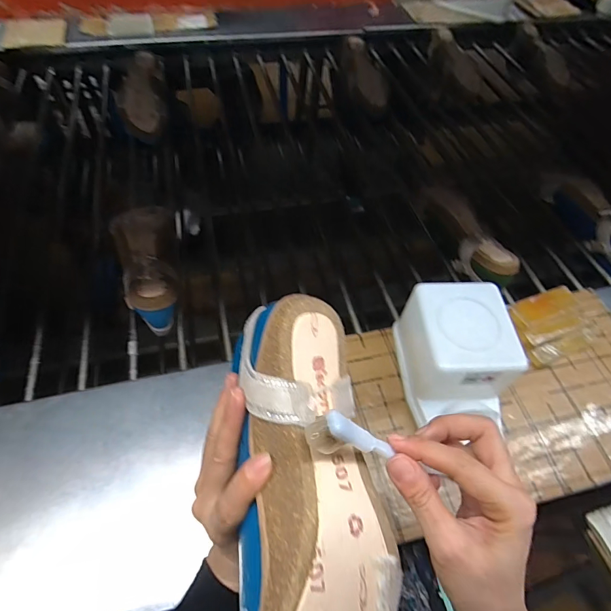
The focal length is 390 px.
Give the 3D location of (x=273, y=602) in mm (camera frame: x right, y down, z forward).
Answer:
(-15, 141, 183)

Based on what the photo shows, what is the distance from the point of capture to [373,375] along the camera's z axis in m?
0.480

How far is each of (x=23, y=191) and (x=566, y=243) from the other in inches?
39.92

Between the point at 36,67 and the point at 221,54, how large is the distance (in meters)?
0.459

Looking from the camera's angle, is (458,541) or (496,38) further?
(496,38)

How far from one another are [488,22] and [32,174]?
131.3 cm

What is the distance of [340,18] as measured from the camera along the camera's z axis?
1.170 meters

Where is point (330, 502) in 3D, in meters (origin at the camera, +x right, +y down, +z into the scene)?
(0.014, 0.108, 0.212)

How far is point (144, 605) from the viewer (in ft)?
1.152

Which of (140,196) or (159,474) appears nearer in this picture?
(159,474)

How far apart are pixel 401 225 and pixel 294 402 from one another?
2.884 feet

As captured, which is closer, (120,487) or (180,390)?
(120,487)

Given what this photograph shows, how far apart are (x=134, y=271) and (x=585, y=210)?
0.753 meters

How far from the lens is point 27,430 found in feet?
1.440

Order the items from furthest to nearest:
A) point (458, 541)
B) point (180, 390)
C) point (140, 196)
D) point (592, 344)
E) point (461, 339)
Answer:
point (140, 196) > point (592, 344) > point (180, 390) > point (461, 339) > point (458, 541)

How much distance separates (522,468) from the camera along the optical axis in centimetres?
42.4

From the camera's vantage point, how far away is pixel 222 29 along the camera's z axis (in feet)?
3.567

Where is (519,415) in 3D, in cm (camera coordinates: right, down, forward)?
(25.5, 13.1, 46.0)

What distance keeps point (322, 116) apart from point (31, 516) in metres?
1.170

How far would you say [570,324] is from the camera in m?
0.505

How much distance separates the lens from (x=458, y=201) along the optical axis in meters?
0.672

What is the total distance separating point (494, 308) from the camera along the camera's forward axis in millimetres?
419

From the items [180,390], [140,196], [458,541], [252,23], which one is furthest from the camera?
[252,23]
